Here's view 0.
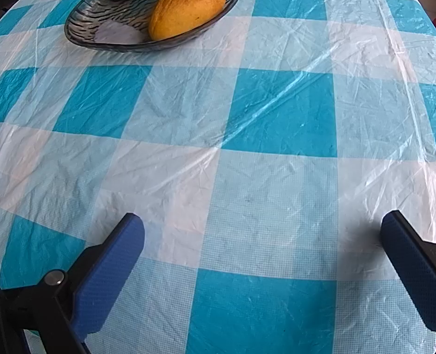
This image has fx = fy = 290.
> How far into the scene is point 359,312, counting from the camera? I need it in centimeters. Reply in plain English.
9.1 cm, roughly.
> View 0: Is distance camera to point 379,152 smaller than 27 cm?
yes
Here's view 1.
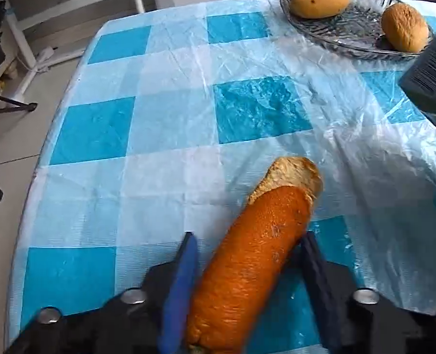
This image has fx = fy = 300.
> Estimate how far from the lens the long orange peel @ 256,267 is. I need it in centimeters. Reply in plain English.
Estimated at 10.4 cm.
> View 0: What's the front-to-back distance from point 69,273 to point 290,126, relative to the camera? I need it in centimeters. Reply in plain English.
Just about 5.6 cm.
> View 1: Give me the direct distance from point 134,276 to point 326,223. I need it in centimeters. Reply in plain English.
Best guess: 9.0 cm.
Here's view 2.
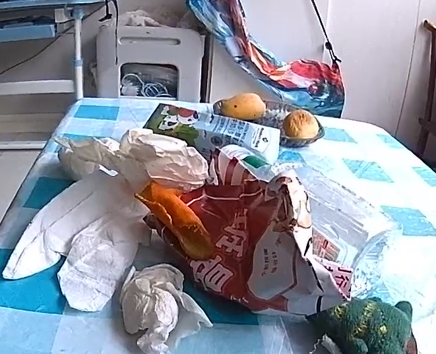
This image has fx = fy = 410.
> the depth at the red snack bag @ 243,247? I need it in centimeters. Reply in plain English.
About 23.0 cm from the camera.
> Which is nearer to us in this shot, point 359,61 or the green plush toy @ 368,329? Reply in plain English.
Should be the green plush toy @ 368,329.
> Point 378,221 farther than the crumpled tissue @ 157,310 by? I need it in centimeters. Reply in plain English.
About 4.9 cm further away.
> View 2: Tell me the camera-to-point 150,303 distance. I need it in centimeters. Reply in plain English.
I'd say 19.5 cm.
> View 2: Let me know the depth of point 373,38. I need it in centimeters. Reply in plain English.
138.4 cm.
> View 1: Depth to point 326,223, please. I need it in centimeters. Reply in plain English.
Roughly 12.8 cm from the viewpoint.
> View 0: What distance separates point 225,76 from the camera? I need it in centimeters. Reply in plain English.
The depth is 15.4 cm.
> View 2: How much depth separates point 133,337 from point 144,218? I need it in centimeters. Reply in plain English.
Depth difference is 7.8 cm.
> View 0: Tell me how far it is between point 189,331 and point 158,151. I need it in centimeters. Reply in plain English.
About 8.2 cm apart.
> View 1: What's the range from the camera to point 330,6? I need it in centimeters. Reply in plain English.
22.0 cm from the camera.
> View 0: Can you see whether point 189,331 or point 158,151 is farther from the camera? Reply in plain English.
I think point 158,151.
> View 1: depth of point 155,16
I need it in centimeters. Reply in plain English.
Its depth is about 27.2 cm.
